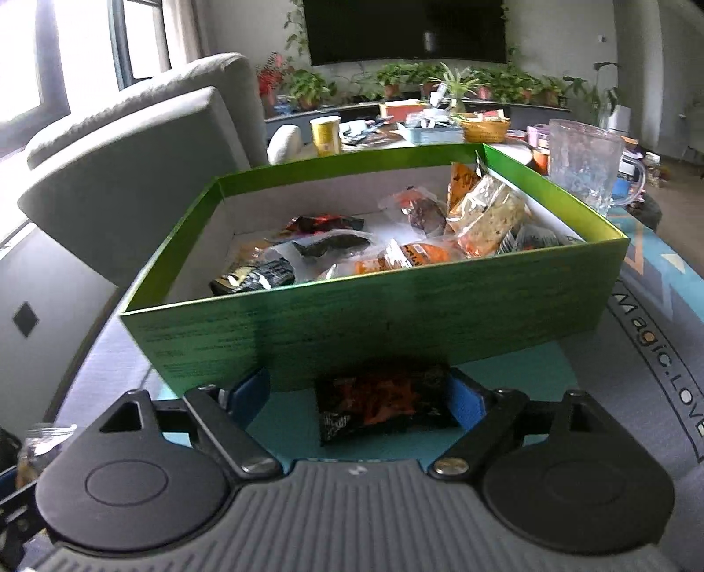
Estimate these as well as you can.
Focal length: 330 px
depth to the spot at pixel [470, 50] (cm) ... 189.1
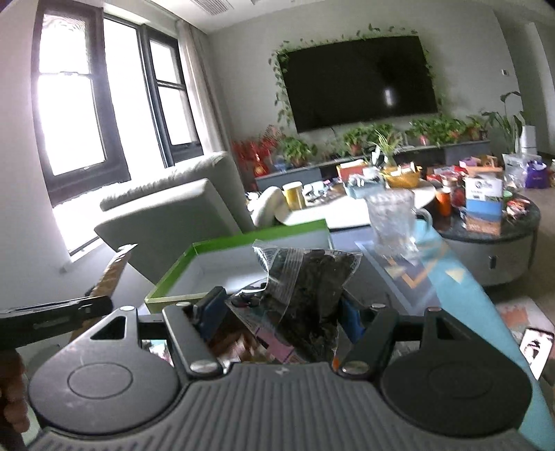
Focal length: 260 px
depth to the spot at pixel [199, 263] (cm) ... 50.7
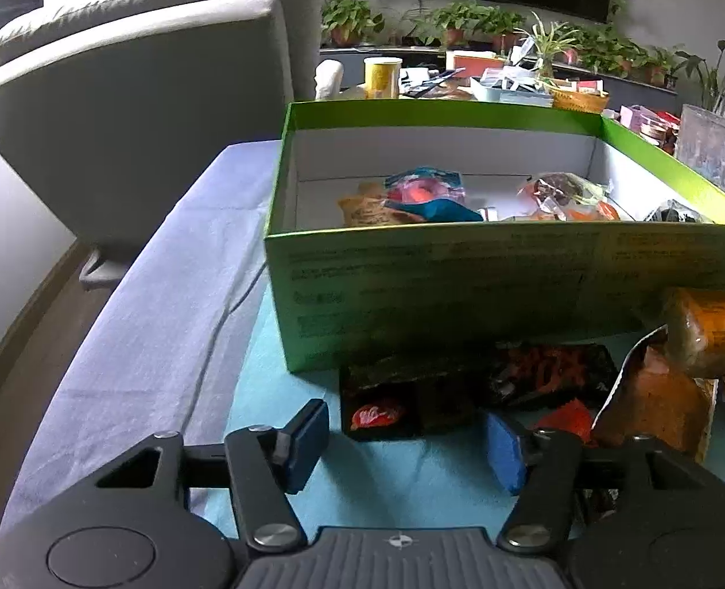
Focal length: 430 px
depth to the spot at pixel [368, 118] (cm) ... 31.0
